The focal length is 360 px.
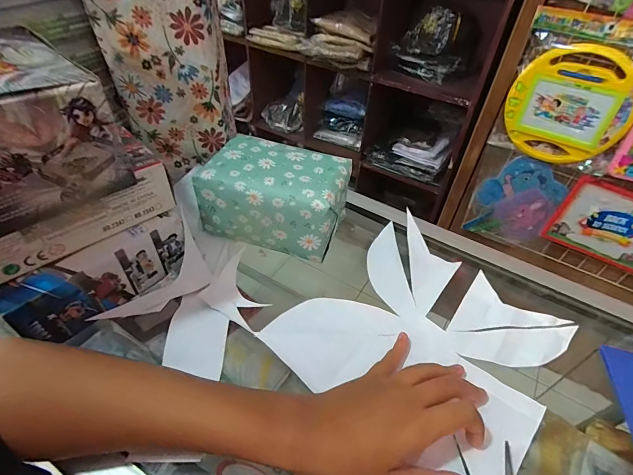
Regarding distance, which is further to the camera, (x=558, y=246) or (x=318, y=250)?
(x=558, y=246)

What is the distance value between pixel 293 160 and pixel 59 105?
19.9 cm

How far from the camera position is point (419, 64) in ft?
3.726

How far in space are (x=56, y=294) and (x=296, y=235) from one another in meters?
0.200

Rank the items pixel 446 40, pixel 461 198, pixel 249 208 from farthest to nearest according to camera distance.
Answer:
pixel 461 198 → pixel 446 40 → pixel 249 208

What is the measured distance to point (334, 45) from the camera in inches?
45.90

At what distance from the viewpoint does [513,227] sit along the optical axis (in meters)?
1.148

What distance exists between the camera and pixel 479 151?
1.113 m

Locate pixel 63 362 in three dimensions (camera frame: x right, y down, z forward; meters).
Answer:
(-0.165, 0.082, 0.235)

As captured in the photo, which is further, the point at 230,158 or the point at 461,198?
the point at 461,198

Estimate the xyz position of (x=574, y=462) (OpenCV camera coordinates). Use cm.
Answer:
(31.0, 27.0, 40.7)

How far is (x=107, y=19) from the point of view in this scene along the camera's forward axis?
1.074 feet

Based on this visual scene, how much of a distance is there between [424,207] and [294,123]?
2.347 feet

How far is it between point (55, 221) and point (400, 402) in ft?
0.916

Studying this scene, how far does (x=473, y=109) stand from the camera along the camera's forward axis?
1063mm

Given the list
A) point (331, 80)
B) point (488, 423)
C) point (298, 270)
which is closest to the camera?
point (488, 423)

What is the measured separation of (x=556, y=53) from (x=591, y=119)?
180 millimetres

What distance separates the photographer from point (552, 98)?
0.902 metres

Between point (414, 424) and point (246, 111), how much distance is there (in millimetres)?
1531

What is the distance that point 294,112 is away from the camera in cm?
152.4

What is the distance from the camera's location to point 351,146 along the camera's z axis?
1.460 m

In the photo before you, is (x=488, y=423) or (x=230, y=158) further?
(x=230, y=158)

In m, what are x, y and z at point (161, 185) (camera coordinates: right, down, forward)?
(-0.136, -0.046, 0.322)
